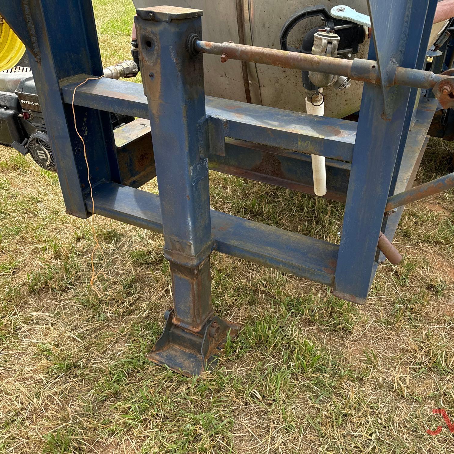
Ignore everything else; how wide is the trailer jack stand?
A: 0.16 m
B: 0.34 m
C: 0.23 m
C
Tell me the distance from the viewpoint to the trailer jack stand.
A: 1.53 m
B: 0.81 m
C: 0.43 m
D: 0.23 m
A
